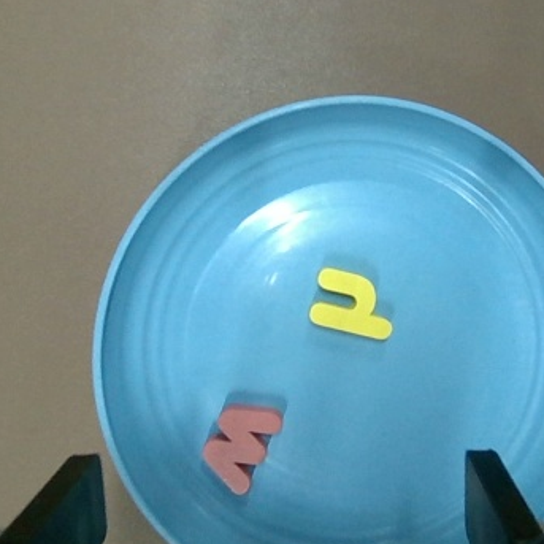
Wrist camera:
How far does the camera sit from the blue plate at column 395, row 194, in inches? 10 inches
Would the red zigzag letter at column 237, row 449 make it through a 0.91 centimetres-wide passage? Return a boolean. false
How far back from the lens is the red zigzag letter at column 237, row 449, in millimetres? 244 millimetres
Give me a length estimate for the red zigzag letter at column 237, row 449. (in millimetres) 33 millimetres
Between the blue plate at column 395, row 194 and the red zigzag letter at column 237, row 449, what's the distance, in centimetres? 12 centimetres
